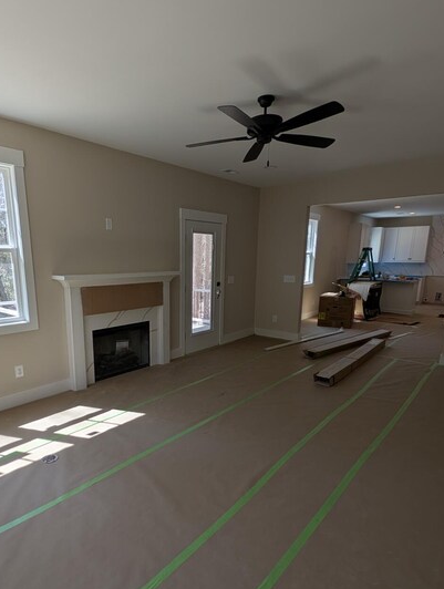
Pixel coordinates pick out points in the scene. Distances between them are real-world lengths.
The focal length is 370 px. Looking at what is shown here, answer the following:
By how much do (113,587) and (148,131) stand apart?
3.81m

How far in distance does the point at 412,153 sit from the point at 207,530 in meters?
4.98

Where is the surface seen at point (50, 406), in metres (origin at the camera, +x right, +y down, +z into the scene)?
(-1.80, 1.18, 3.53)

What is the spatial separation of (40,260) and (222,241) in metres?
3.16

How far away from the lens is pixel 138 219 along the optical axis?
4766 millimetres

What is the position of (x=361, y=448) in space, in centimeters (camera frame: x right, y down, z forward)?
(113, 130, 305)

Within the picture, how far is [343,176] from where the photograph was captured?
6.11m

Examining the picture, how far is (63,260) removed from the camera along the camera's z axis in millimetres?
3897

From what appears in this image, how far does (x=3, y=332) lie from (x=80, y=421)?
3.81ft

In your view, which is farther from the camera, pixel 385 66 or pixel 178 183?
pixel 178 183

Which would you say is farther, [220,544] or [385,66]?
[385,66]

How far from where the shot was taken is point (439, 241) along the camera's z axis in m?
11.2

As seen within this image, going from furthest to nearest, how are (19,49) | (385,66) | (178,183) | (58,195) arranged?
(178,183) > (58,195) > (385,66) > (19,49)

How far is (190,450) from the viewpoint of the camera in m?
2.86

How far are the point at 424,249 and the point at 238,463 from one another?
10117 mm

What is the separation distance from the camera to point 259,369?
5.06 metres

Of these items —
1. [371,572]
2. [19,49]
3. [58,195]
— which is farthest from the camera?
[58,195]

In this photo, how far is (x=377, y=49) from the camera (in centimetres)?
250

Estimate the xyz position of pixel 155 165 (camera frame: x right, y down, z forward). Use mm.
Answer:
(-914, -1652, 4989)

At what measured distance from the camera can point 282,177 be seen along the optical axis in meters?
6.22

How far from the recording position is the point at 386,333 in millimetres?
6902

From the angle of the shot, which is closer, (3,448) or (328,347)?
(3,448)

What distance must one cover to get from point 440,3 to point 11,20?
218cm
